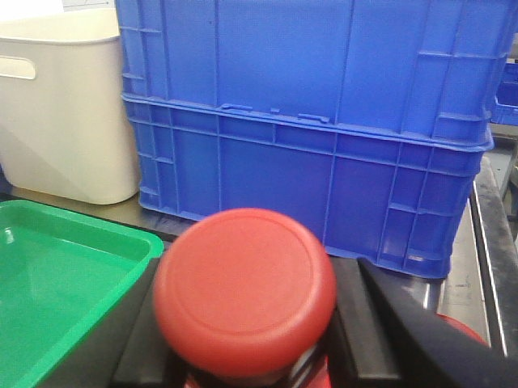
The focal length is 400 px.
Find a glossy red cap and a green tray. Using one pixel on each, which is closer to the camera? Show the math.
Glossy red cap: at (245, 283), depth ≈ 8.5 cm
Green tray: at (69, 263), depth ≈ 47.1 cm
Compare the depths: 8.5 < 47.1
Closer: glossy red cap
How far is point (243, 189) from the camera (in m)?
0.499
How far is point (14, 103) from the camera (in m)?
0.526
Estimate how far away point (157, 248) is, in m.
0.451
